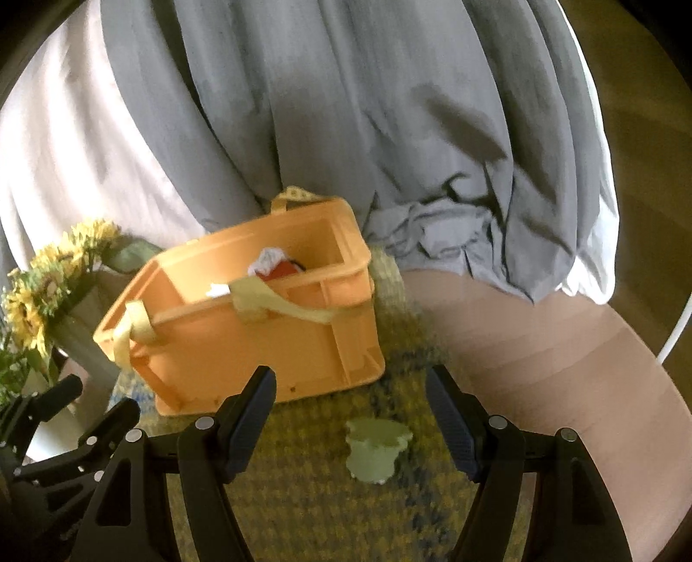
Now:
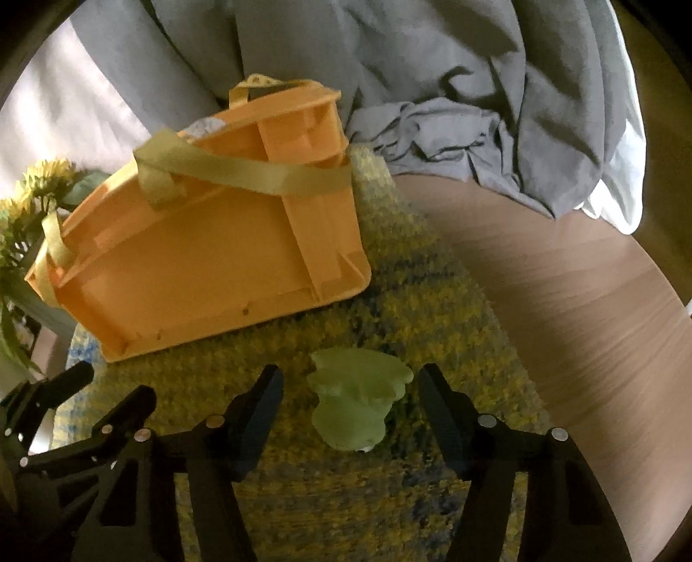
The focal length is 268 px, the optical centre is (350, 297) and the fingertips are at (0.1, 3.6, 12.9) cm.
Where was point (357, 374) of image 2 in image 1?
[375, 433]
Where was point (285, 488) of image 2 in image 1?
[324, 510]
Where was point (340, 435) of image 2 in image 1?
[365, 471]
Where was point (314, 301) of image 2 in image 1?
[344, 384]
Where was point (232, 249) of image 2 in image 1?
[290, 349]
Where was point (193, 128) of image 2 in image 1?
[262, 259]
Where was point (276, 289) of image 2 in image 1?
[317, 375]
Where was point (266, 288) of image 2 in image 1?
[309, 374]
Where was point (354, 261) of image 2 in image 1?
[372, 355]
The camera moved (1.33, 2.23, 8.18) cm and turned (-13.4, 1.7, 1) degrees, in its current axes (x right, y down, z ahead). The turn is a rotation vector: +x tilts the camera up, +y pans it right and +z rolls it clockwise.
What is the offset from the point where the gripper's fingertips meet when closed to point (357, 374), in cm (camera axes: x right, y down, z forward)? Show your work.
Match in image 1: (375, 433)
Lens distortion: too large to triangulate
Estimated depth ≈ 13.4 cm
Right of the camera ≈ 0.4 cm
Down from the camera ≈ 4.0 cm
From the fingertips = (right, down, depth) − fingertips = (0.4, 4.0, 13.4) − (0.1, 3.6, 12.9) = (0.3, 0.4, 0.5) cm
Between the fingers? yes
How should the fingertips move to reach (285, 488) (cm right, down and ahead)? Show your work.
Match in image 1: (324, 510)
Lens distortion: too large to triangulate
Estimated depth ≈ 12.2 cm
Right of the camera ≈ -3.7 cm
Down from the camera ≈ 11.0 cm
From the fingertips = (right, down, depth) − fingertips = (-3.7, 11.0, 12.2) − (0.1, 3.6, 12.9) = (-3.8, 7.4, -0.7) cm
Between the fingers? no
